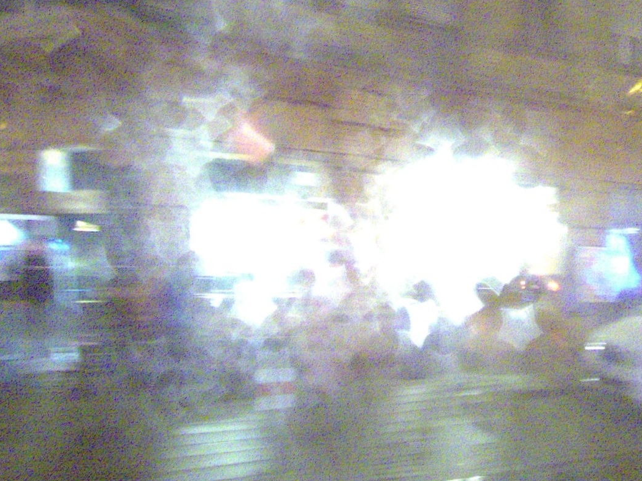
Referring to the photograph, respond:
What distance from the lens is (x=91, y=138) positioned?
9160mm

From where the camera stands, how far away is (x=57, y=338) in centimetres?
835

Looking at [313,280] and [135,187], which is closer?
[135,187]

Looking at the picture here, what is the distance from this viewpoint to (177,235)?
339 inches

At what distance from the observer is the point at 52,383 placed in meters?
7.96

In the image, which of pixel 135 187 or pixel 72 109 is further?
pixel 72 109

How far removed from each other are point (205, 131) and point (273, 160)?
1.04 metres

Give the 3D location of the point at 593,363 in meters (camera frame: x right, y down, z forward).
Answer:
(3.22, 1.40, 6.83)

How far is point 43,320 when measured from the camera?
8.25 meters

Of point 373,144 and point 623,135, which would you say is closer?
point 373,144

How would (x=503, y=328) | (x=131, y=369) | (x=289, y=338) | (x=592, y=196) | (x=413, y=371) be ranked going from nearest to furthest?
(x=413, y=371) < (x=131, y=369) < (x=289, y=338) < (x=503, y=328) < (x=592, y=196)

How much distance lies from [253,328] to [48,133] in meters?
4.23

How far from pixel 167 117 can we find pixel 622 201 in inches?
348

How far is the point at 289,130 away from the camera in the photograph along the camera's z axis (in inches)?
367

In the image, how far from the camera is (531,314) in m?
10.8

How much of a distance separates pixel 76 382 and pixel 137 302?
1.23 meters

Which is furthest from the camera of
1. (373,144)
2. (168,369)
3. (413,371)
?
(373,144)

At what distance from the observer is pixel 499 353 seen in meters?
10.2

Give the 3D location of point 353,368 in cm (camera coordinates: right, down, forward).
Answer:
(48, 180, 872)

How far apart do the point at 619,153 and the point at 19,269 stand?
10786 millimetres

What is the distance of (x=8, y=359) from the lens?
357 inches

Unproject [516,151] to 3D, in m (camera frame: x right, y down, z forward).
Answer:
(3.61, -1.59, 10.94)

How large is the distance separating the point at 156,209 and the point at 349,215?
113 inches
